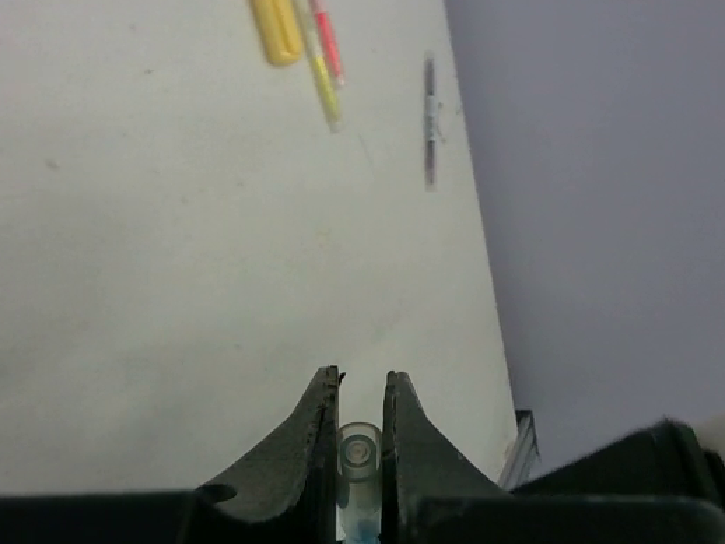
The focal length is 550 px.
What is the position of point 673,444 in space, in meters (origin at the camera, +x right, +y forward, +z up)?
(0.092, 0.153, -0.051)

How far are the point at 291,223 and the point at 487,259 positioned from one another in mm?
403

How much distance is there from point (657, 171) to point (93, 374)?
0.62m

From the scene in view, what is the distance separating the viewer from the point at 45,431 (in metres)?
0.22

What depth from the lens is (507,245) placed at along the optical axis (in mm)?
733

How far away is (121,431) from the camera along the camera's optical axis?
243 mm

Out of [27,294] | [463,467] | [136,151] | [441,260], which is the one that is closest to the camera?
[463,467]

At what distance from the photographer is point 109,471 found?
0.777ft

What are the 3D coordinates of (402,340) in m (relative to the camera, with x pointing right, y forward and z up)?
(0.035, 0.476, -0.060)

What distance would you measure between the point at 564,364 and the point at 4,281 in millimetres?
688

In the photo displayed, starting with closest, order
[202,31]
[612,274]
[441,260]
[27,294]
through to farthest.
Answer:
[27,294] → [202,31] → [441,260] → [612,274]

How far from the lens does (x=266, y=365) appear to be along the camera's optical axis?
0.33 m

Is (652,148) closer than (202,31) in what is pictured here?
No

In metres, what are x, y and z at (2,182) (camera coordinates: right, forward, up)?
(-0.133, 0.213, 0.033)

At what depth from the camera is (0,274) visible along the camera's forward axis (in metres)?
0.21

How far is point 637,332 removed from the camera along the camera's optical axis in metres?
0.68

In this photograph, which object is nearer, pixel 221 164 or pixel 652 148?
pixel 221 164

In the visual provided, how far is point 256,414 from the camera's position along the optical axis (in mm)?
316

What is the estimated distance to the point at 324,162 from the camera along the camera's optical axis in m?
0.40

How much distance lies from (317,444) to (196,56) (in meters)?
0.27

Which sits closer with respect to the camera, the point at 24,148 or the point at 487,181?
the point at 24,148

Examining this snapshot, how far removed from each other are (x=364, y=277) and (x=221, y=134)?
0.16 metres

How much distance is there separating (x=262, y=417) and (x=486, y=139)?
0.52 m
